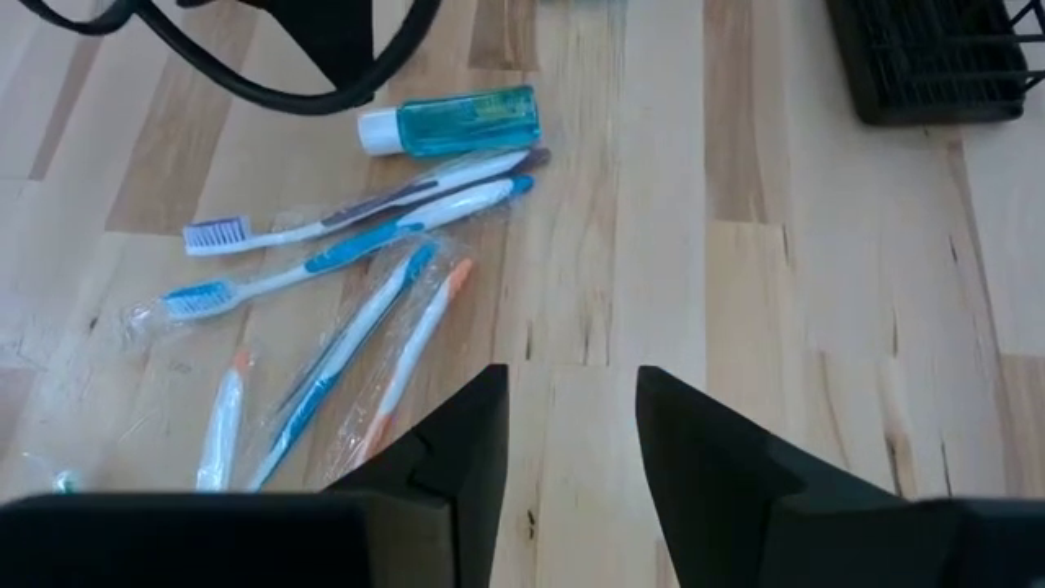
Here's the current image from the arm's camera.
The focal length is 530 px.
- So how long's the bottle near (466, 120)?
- I'd say 0.091 metres.
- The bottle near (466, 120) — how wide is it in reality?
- roughly 0.029 metres
